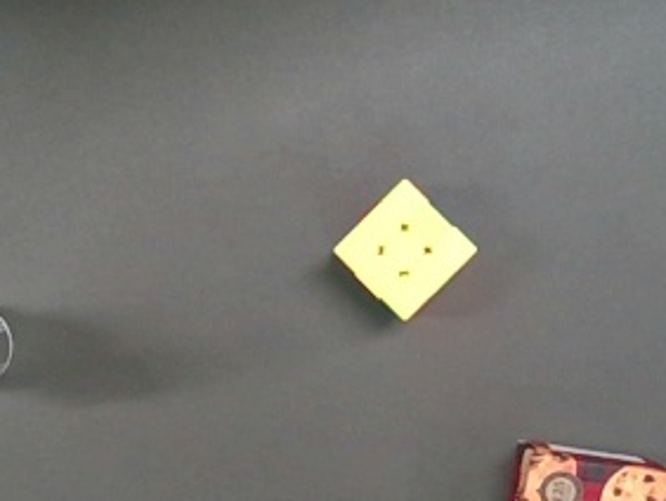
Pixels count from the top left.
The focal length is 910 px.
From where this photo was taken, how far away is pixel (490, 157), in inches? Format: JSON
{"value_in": 22.1}
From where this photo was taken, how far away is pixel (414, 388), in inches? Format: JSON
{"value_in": 22.1}
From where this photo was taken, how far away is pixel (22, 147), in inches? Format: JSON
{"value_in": 21.9}
